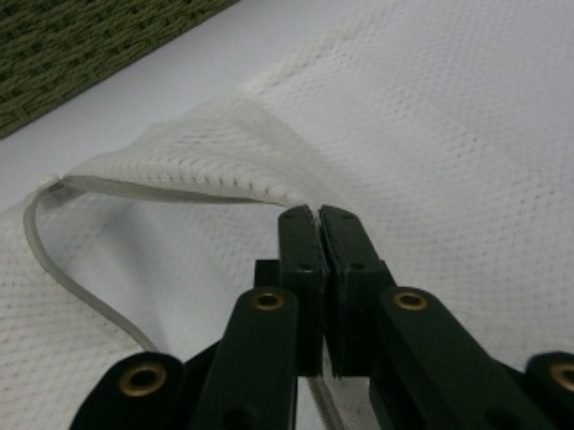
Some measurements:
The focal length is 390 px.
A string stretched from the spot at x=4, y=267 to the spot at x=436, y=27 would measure 13 inches.
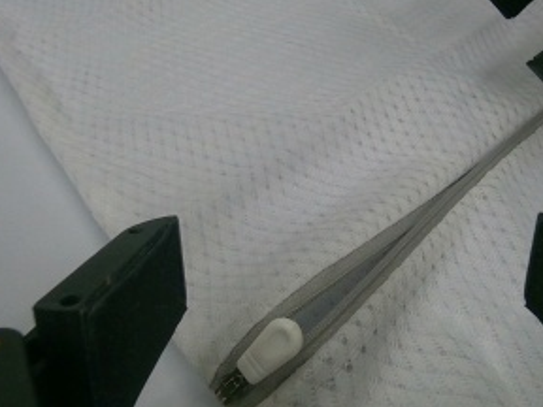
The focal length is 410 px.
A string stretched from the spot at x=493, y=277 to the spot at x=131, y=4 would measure 10 inches.
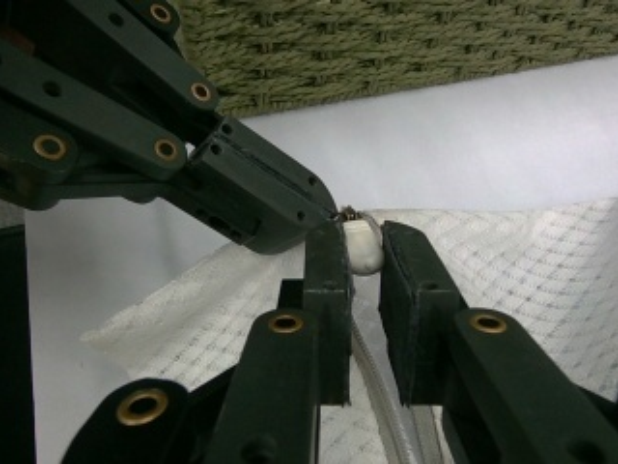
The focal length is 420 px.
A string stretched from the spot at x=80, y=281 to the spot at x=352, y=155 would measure 5 inches.
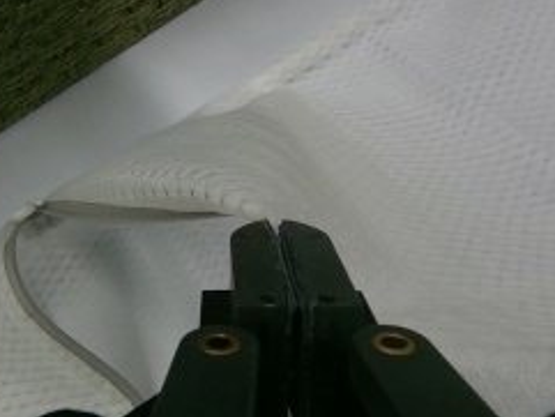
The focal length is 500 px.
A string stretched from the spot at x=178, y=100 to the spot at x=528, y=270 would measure 8 inches.
